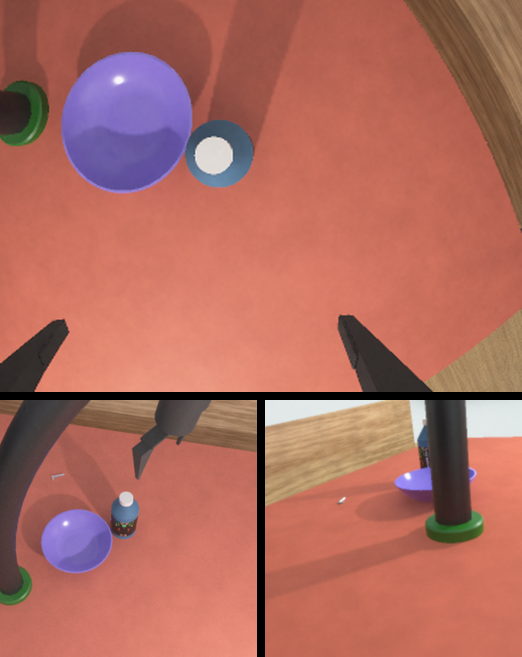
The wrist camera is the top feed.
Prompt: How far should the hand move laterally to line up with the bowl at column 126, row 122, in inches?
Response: 5.0 inches left.

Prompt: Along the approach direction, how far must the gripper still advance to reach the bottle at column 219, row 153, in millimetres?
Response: Roughly 176 millimetres.

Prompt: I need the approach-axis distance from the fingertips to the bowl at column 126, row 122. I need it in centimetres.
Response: Roughly 32.2 centimetres.

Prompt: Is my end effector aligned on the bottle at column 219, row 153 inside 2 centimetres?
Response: No.

